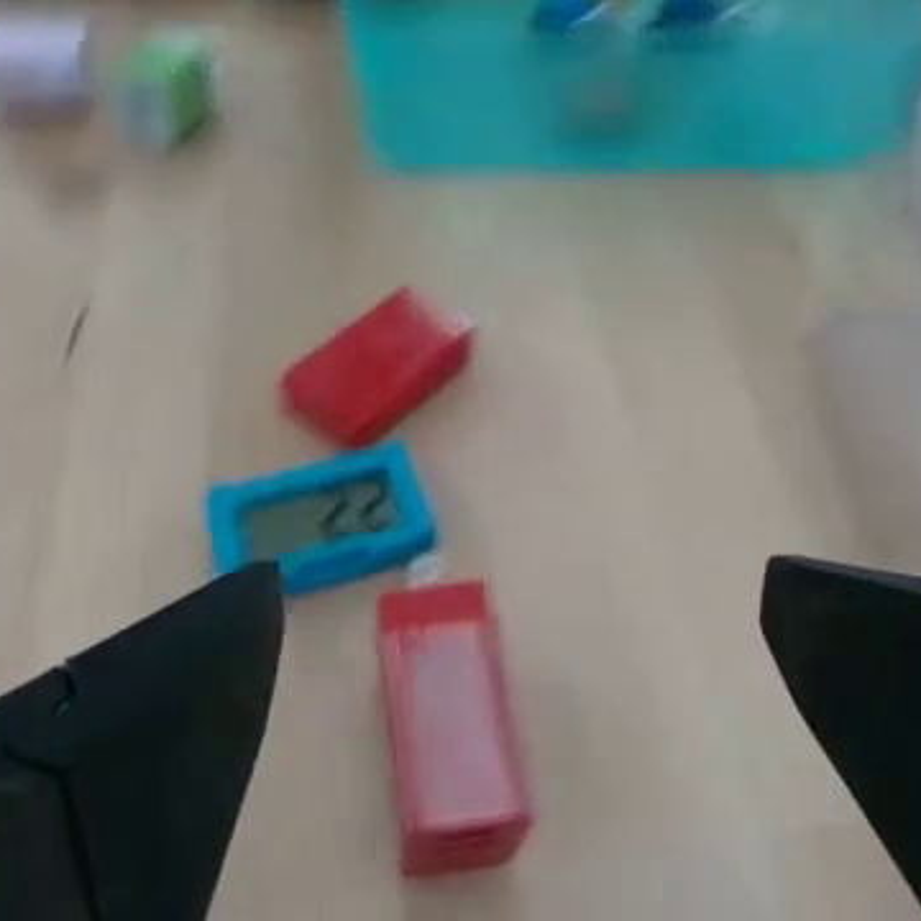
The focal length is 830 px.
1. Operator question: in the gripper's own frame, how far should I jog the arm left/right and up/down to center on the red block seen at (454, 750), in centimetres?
1 cm to the left / 7 cm down
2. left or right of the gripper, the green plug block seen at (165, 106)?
left
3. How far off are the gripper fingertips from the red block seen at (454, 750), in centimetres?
~9 cm
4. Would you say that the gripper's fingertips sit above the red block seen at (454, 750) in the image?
yes
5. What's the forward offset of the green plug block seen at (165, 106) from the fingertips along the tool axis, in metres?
~0.29 m
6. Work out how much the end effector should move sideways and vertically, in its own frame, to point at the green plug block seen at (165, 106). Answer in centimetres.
14 cm to the left / 7 cm up
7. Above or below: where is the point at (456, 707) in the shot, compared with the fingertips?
below
